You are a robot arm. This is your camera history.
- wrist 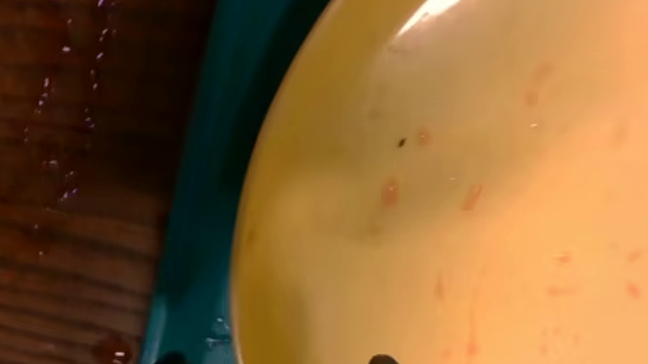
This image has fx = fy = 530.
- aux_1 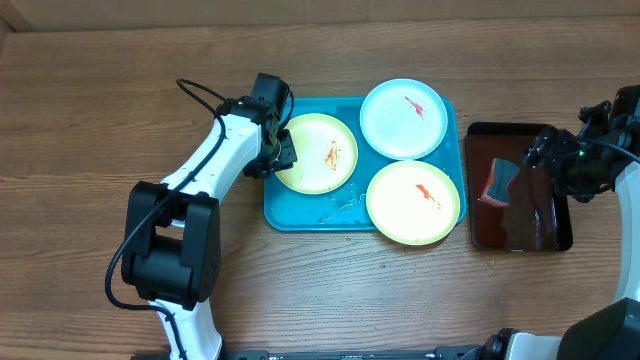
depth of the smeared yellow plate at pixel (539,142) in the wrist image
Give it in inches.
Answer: 4.7 inches from the camera.
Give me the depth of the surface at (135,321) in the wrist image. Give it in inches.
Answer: Roughly 4.9 inches.
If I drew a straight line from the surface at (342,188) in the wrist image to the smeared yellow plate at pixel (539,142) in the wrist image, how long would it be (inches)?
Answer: Straight line: 1.7 inches.
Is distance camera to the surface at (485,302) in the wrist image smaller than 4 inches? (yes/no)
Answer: no
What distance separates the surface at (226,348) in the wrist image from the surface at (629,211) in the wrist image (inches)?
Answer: About 3.9 inches apart.
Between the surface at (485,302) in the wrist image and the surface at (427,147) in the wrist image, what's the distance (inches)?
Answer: I get 1.7 inches.
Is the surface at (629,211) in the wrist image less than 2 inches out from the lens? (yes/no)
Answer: no
